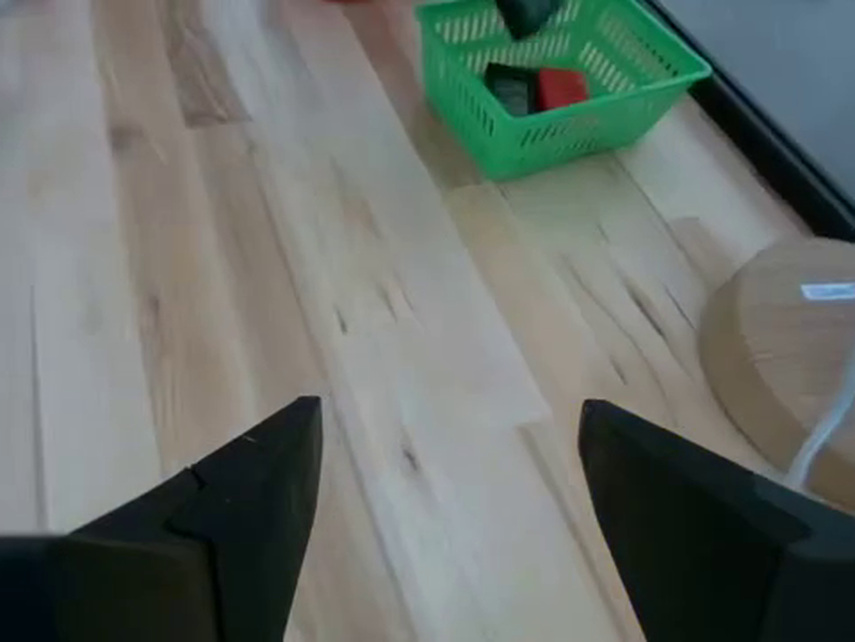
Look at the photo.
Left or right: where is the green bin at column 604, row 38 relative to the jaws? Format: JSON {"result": "right"}
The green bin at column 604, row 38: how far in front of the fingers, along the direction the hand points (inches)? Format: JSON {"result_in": 13.9}
